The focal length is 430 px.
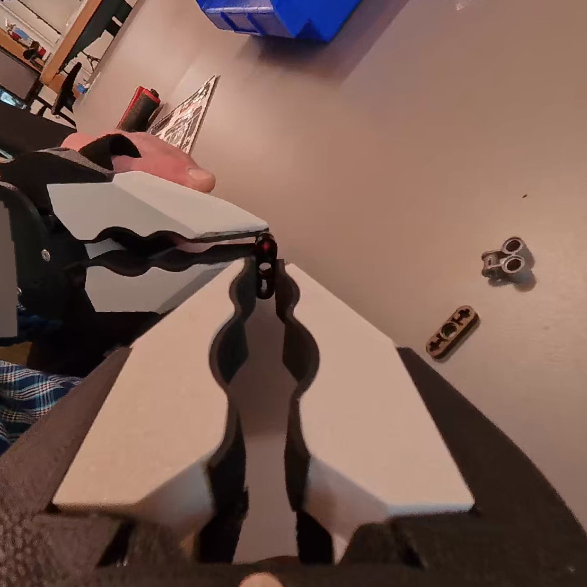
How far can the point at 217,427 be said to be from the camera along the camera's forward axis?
0.074m

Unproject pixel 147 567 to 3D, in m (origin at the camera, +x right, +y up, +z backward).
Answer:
(-0.018, -0.033, -0.050)

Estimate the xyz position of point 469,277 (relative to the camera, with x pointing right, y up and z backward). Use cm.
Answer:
(6.9, 0.7, -17.6)

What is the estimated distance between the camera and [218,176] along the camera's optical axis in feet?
1.240

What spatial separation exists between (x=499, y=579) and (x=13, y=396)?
304 millimetres

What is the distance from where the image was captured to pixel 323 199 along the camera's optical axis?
0.262m

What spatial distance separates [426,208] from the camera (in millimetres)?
207

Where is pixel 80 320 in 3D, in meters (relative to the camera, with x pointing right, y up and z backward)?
(-0.111, -0.014, -0.214)

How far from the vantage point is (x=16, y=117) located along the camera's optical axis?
104.0cm

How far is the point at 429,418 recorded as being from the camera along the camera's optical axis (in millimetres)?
79

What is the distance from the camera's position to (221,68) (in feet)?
1.638

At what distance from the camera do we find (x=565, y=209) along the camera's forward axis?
0.163m

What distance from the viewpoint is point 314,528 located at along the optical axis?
169 mm

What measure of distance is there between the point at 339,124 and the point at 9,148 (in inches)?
34.71
